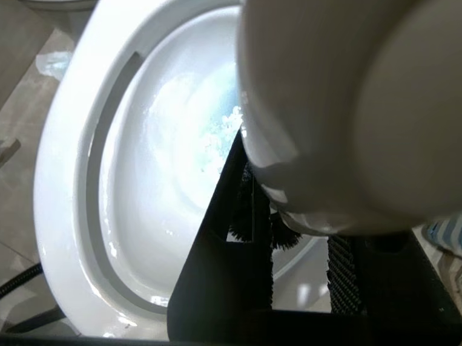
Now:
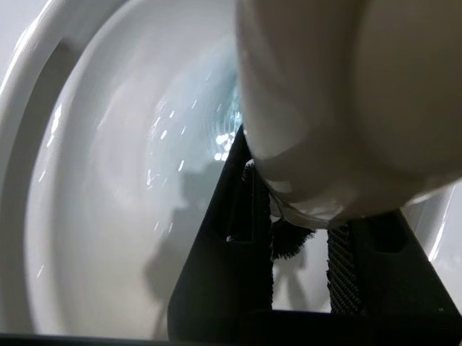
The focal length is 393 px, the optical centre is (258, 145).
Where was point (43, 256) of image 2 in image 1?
[108, 187]
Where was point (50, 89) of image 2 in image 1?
[124, 82]
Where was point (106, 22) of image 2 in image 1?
[161, 43]
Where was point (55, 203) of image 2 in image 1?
[118, 155]
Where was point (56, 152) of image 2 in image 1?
[122, 122]
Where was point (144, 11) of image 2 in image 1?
[185, 37]
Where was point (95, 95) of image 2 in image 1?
[149, 89]
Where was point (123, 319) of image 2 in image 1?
[154, 238]
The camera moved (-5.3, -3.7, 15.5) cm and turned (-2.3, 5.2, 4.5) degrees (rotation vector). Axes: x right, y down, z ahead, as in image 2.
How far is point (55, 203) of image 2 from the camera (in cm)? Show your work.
Same point in image 1: (118, 155)
Lens distortion: small
With the camera's turn undone = (118, 155) rotated by (2.3, -5.2, -4.5) degrees = (77, 152)
Shift in y = 152 - 203 = -51 px
Pixels from centre = 152 - 145 = 7 px
Depth = (focal length * move down - pixels from centre * move ahead) / shift = (393 * (-3.7) - 7 * 15.5) / (-51) = (-1454.1 - 108.5) / (-51) = -1562.6 / (-51) = 30.6 cm
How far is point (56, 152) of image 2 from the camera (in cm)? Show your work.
Same point in image 1: (122, 122)
Lens distortion: small
With the camera's turn undone = (122, 122) rotated by (2.3, -5.2, -4.5) degrees = (78, 118)
Shift in y = 118 - 152 = -34 px
Pixels from centre = 118 - 145 = -27 px
Depth = (focal length * move down - pixels from centre * move ahead) / shift = (393 * (-3.7) - (-27) * 15.5) / (-34) = (-1454.1 - (-418.5)) / (-34) = -1035.6 / (-34) = 30.5 cm
